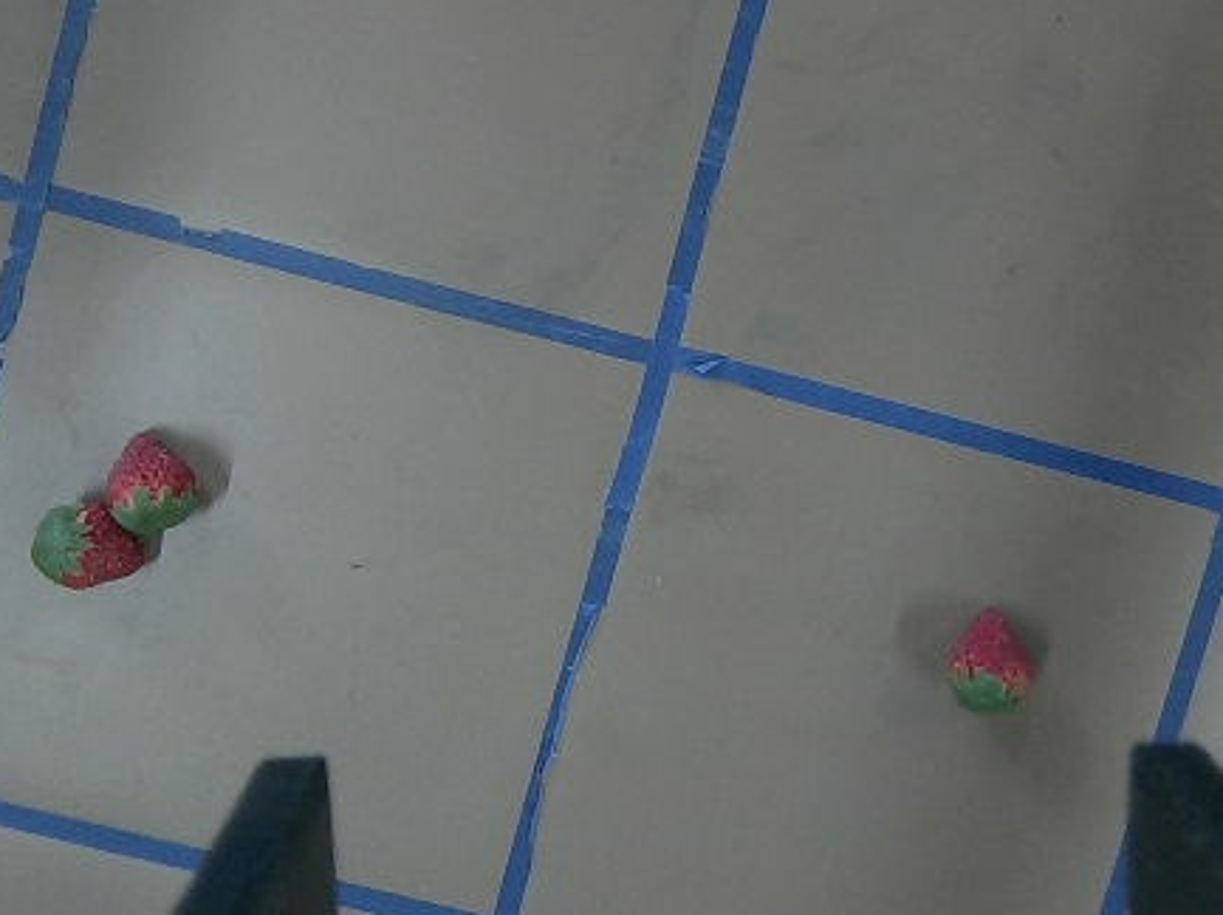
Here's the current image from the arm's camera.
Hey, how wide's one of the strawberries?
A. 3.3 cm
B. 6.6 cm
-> A. 3.3 cm
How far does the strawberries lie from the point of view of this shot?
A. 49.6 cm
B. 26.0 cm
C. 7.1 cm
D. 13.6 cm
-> A. 49.6 cm
